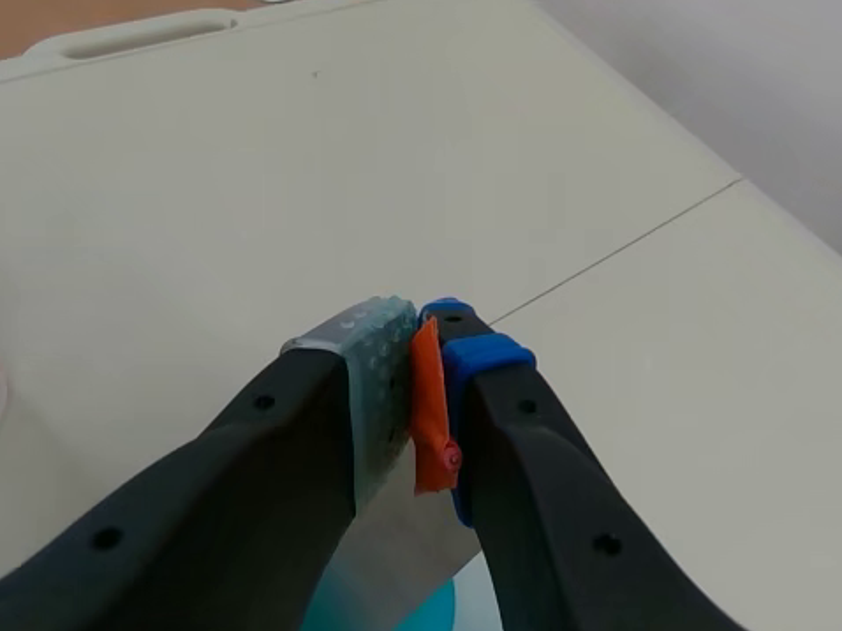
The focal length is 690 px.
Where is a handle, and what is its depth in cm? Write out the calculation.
Location: (132, 36)
Edges: (31, 56), (240, 14)
Span in the image = sqrt((240 - 31)^2 + (56 - 14)^2) = 213 px
Actual span ≈ 12.1 cm
Depth = focal length * actual span / span in the image = 690 * 12.1 / 213 = 39.2 cm
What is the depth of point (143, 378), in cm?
27.7
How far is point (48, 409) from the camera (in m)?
0.260
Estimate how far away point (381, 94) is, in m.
0.415
